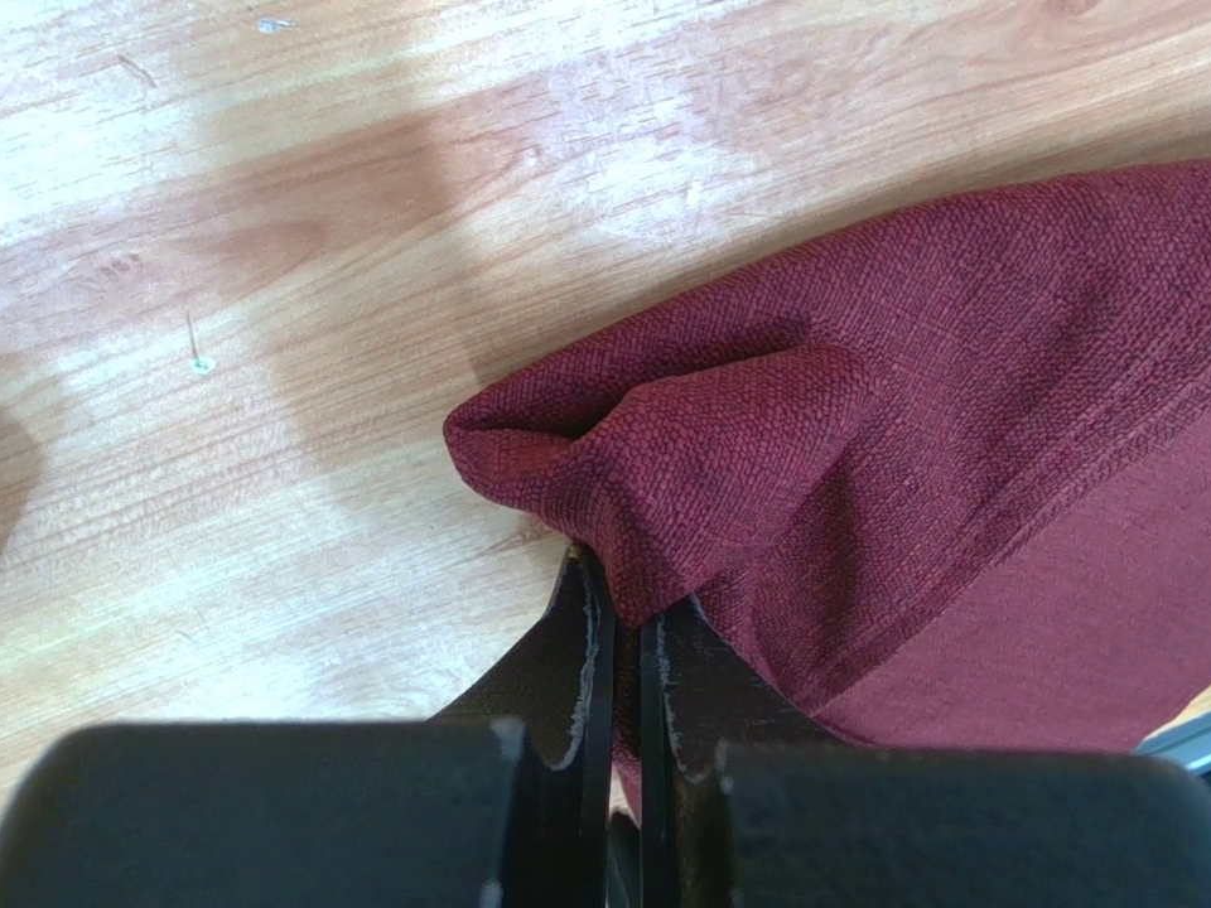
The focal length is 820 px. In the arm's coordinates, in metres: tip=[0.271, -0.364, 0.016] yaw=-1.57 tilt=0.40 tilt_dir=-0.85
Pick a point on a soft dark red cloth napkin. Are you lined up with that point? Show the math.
Soft dark red cloth napkin: at (1007, 445)
Where the gripper would land: (620, 542)
Offset right in the picture ≈ 0.072 m
Offset up in the picture ≈ 0.016 m
Picture right, in the arm's axes = (cos(yaw), sin(yaw)) = (cos(-1.57), sin(-1.57)) = (0.001, -1.000)
Picture up, in the arm's axes = (-sin(yaw), cos(yaw)) = (1.000, 0.001)
Move = offset right · picture right + offset up · picture up = 0.072 · (0.001, -1.000) + 0.016 · (1.000, 0.001) = (0.016, -0.072) m
Goal = tip + move = (0.271, -0.364) + (0.016, -0.072) = (0.287, -0.436) m
Length of the move = √(0.016² + (-0.072)²) = 0.074 m
Lined up (within 0.02 m)? 0.074 ≥ 0.02, so no
